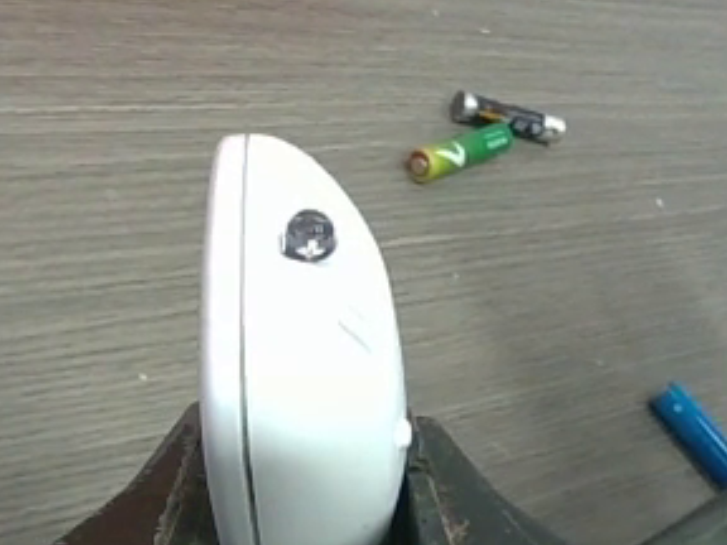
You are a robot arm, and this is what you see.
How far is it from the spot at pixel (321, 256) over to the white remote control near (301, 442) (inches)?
0.7 in

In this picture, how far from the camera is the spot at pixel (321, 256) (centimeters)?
9.4 cm

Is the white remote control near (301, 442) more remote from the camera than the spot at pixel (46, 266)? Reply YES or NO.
NO

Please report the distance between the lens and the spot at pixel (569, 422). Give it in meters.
0.285 m

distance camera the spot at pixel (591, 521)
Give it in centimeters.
26.8 cm

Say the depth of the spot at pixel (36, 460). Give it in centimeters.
20.4 cm

